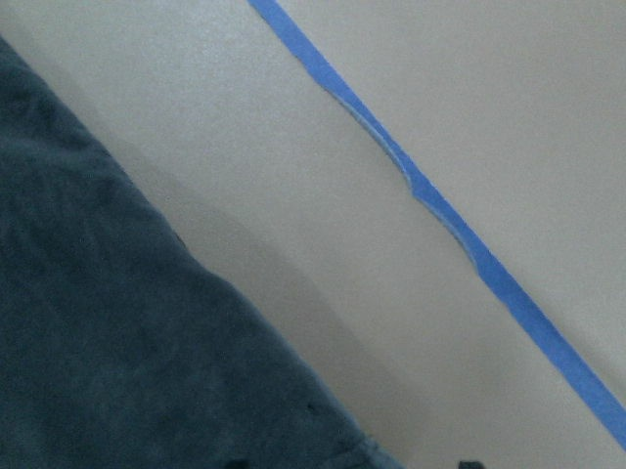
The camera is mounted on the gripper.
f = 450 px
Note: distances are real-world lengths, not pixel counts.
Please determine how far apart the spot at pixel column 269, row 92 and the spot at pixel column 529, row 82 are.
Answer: 4.4 in
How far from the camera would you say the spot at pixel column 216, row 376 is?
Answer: 6.8 in
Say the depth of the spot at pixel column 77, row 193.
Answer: 7.3 in
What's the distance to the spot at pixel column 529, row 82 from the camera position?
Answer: 7.5 in
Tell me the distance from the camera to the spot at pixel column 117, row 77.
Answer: 8.1 in
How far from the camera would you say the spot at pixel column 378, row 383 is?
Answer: 7.0 in
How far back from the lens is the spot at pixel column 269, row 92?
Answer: 7.8 in
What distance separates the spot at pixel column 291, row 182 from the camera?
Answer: 7.6 in
